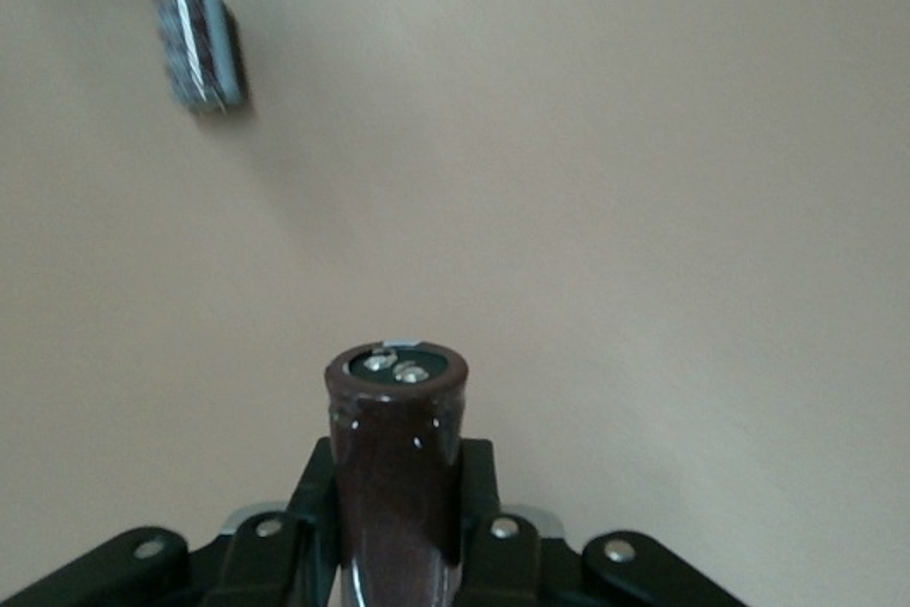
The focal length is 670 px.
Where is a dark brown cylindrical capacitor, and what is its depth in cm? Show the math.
Pixel: (396, 474)
Edges: (338, 497), (460, 497)
Span in the image = 460 − 338 = 122 px
Actual span ≈ 2.5 cm
Distance = focal length × actual span / span in the image = 670 × 2.5 / 122 = 13.7 cm
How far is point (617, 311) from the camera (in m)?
0.32
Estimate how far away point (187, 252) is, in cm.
32.3
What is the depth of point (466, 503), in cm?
12.9
